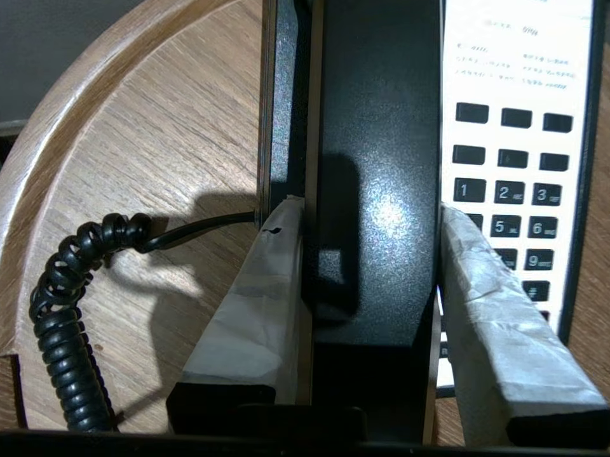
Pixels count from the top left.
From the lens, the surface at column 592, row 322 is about 9.2 in away.
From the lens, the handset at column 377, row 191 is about 3.8 in away.
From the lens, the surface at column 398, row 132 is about 3.8 in away.
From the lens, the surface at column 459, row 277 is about 3.2 in away.
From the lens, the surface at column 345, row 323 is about 3.8 in away.
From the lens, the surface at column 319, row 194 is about 3.8 in away.
